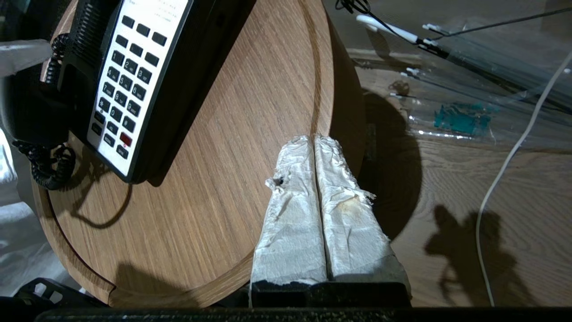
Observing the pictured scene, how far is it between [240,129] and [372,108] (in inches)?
24.48

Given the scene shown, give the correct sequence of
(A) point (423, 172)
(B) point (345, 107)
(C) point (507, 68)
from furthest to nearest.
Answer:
(A) point (423, 172) → (C) point (507, 68) → (B) point (345, 107)

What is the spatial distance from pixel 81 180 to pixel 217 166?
0.643 ft

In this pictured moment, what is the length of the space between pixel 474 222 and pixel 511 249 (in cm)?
8.9

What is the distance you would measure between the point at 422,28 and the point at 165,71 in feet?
1.624

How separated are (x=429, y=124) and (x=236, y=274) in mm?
602

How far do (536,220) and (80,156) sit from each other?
0.850 meters

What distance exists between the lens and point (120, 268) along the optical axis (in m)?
0.299

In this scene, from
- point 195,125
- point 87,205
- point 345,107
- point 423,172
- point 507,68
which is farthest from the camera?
point 423,172

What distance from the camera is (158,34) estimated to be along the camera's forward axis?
234mm

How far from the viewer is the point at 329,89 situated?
0.711ft

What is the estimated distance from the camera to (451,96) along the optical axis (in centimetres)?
58.2

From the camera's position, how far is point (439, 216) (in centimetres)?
70.6

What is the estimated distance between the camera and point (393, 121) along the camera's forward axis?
2.506 feet

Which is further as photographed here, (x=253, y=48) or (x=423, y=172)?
(x=423, y=172)

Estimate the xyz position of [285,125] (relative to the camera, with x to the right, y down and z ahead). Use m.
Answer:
(-0.001, -0.031, 0.234)

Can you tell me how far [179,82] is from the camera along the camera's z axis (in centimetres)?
24.4

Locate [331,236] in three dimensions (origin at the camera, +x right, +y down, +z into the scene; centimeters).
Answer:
(1.3, 2.1, 8.2)

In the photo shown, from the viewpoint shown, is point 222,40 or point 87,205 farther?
point 87,205

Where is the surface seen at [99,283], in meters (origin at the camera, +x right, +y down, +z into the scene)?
(-0.200, 0.128, 0.304)

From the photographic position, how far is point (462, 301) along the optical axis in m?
0.676

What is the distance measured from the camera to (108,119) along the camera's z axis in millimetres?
269
